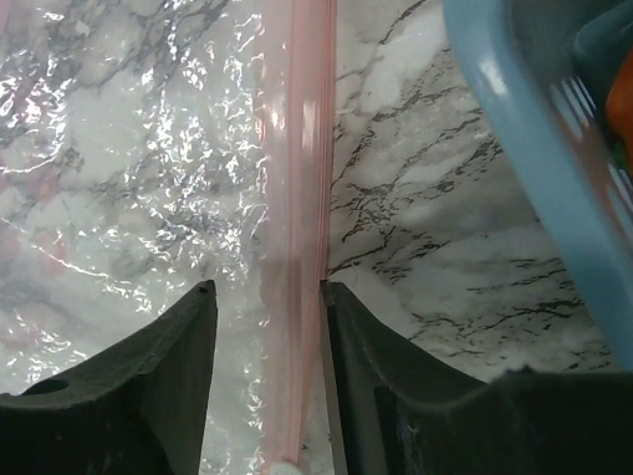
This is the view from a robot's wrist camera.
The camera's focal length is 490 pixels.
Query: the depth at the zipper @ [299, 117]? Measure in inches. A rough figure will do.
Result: About 6 in
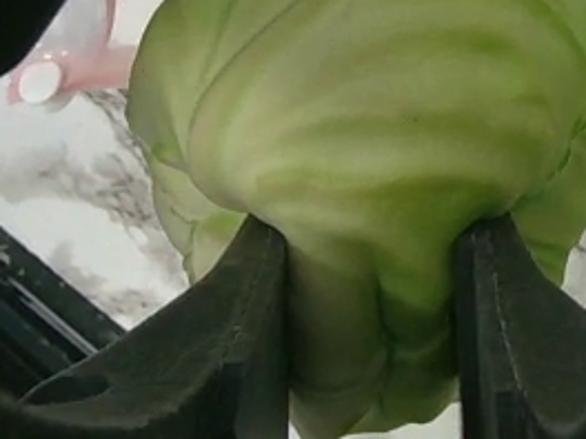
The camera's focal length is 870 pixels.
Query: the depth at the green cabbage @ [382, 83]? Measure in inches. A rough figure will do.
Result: About 5 in
